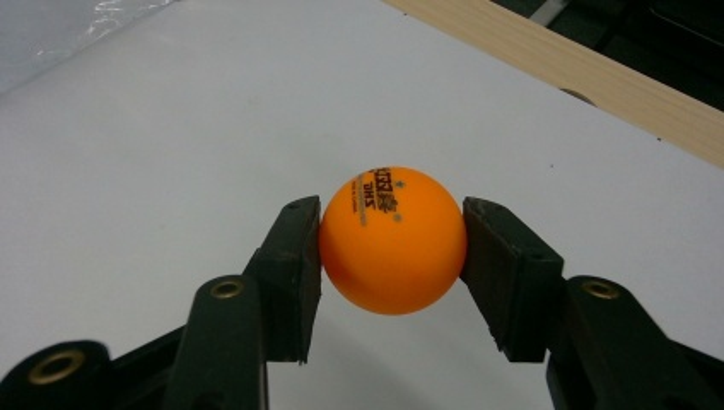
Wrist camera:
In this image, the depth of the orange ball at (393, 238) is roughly three inches.
